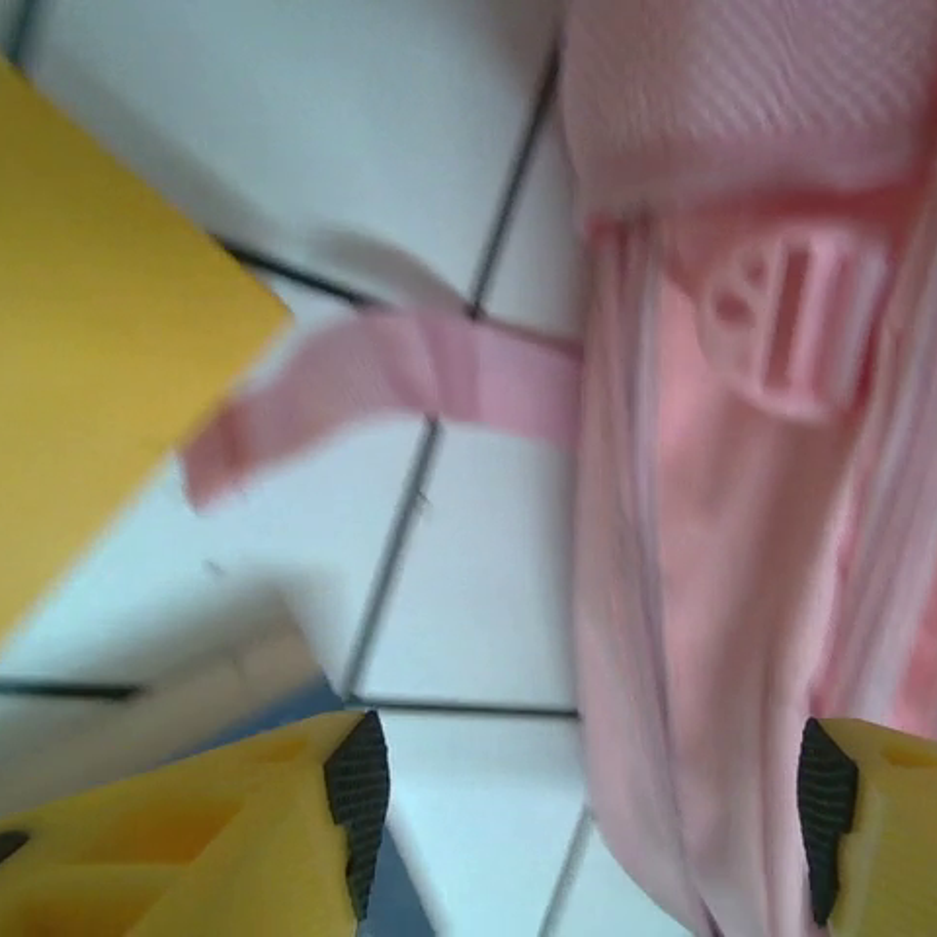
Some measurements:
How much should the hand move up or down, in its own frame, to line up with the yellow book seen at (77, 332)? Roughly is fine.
Up: 3 cm.
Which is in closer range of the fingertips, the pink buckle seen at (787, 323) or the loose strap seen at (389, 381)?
The pink buckle.
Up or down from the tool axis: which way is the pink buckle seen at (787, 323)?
Up.
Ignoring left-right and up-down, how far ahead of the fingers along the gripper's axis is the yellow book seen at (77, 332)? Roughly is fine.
6 cm.
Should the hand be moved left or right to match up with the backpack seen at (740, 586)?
Right.
